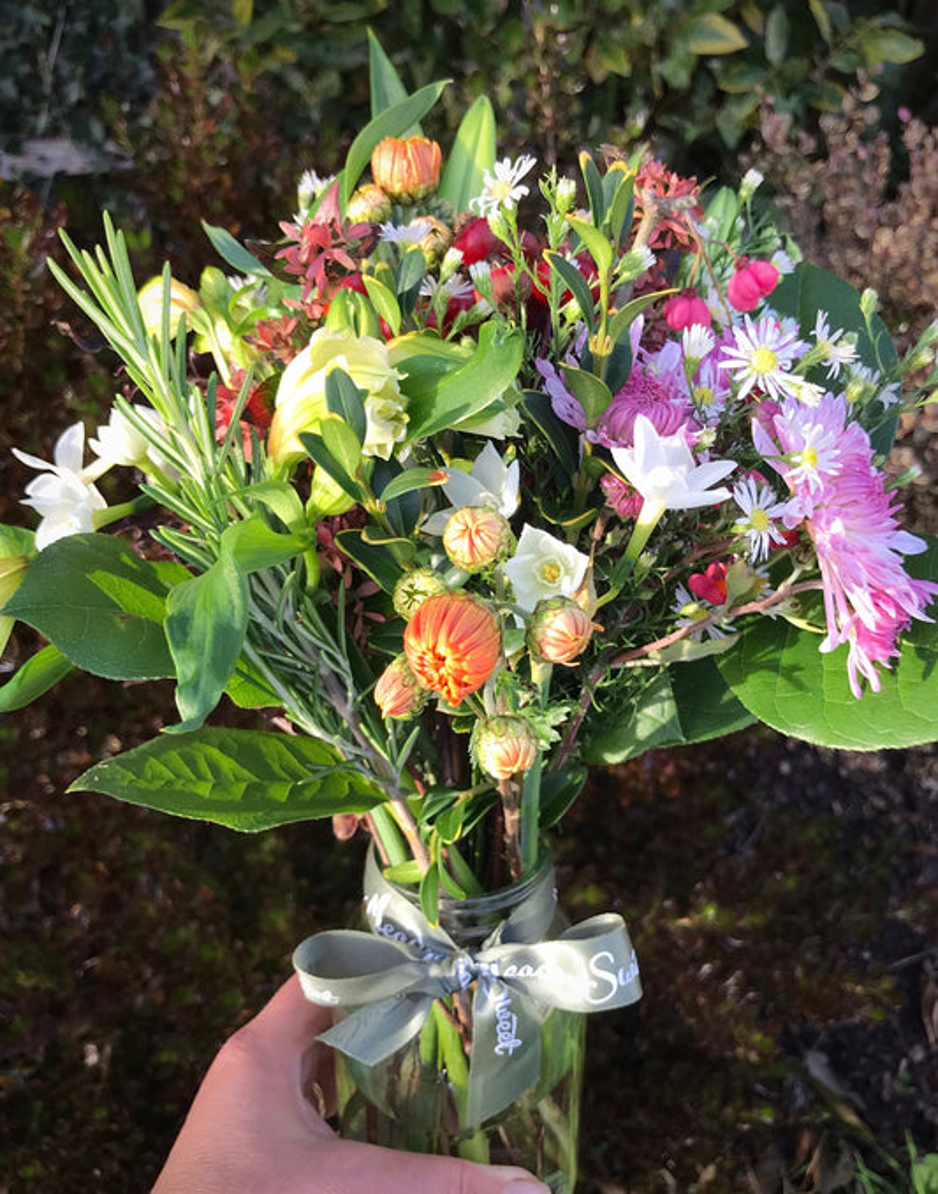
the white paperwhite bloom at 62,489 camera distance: 20 inches
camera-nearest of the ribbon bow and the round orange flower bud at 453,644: the round orange flower bud
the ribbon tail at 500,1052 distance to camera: 24 inches
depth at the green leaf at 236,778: 21 inches
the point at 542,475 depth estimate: 21 inches
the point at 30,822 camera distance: 30 inches
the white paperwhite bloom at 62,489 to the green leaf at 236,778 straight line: 4 inches
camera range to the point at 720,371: 20 inches
